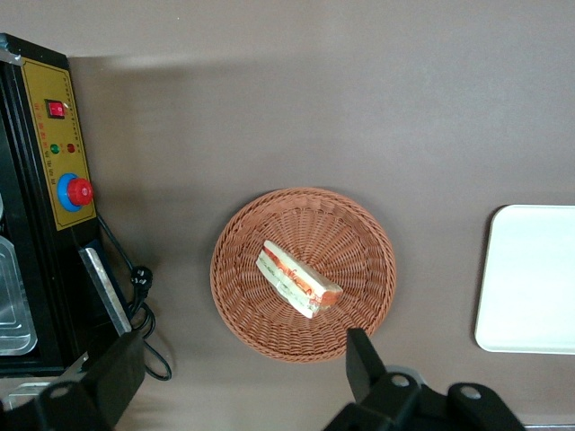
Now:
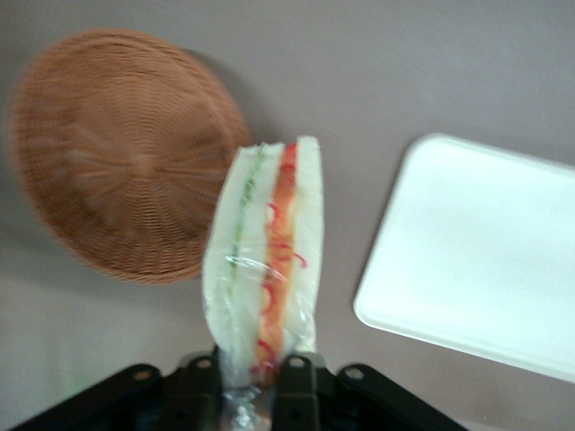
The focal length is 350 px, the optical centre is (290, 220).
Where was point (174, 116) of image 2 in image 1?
[323, 232]
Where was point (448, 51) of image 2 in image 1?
[503, 152]
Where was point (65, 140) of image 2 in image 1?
[241, 266]
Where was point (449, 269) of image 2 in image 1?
[540, 294]
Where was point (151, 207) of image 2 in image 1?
hidden
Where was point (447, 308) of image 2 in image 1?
[546, 324]
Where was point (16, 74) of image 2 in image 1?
[198, 227]
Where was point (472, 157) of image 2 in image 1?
[536, 214]
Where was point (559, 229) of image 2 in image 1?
out of view
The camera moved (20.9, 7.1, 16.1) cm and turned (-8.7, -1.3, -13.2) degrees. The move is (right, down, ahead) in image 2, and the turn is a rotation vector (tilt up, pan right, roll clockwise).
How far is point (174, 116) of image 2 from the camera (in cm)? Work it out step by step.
Match in image 1: (323, 232)
Lens distortion: small
Corrected for the turn = (323, 232) rotated by (8.7, 1.3, 13.2) degrees = (334, 187)
Shift in x = 334 − 174 = 160 px
Pixels from centre = 334 − 290 = 44 px
Depth = (focal length × move right − pixels from centre × move ahead) / shift = (350 × 20.9 − 44 × 16.1) / 160 = (7315 − 708.4) / 160 = 6606.6 / 160 = 41.3 cm
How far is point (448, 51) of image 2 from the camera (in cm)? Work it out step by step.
Match in image 1: (503, 152)
Lens distortion: small
Corrected for the turn = (503, 152) rotated by (8.7, 1.3, 13.2) degrees = (538, 149)
Shift in y = 149 − 51 = 98 px
Pixels from centre = 149 − 220 = -71 px
Depth = (focal length × move down − pixels from centre × move ahead) / shift = (350 × 7.1 − (-71) × 16.1) / 98 = (2485 − (-1143.1)) / 98 = 3628.1 / 98 = 37.0 cm
